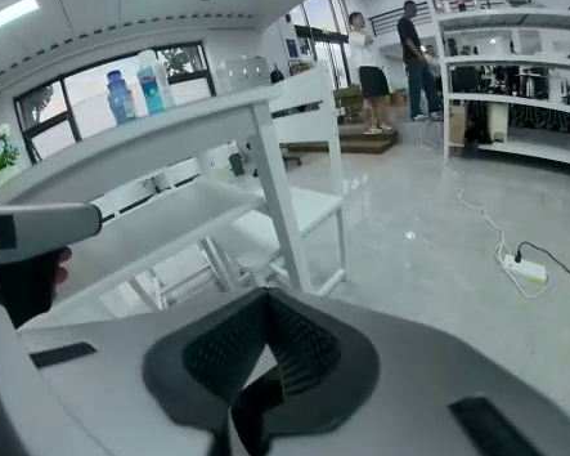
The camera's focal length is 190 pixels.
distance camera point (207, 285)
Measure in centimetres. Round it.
104 centimetres.

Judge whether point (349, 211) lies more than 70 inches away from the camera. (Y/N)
N

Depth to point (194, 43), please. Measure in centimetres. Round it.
Estimated at 246 centimetres.

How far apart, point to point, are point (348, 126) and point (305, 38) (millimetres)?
They're about 3529 millimetres apart.

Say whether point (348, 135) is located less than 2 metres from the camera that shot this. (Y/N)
N

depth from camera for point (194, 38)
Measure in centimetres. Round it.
Roughly 234 centimetres from the viewpoint.

